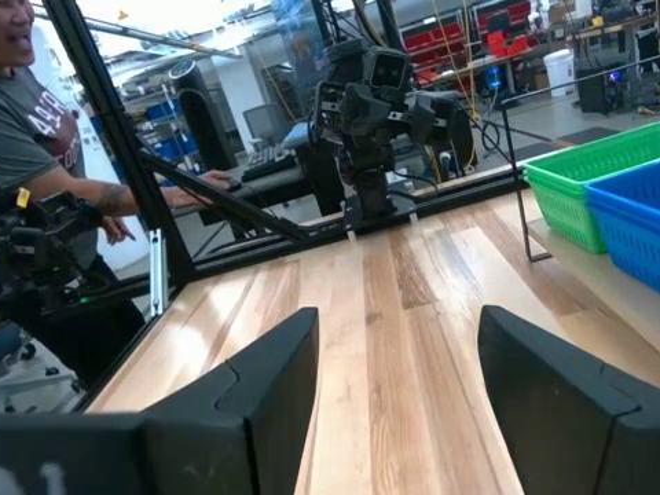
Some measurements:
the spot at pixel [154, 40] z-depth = 335.0cm.
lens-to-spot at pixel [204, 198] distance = 78.5cm.
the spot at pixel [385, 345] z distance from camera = 42.2cm.
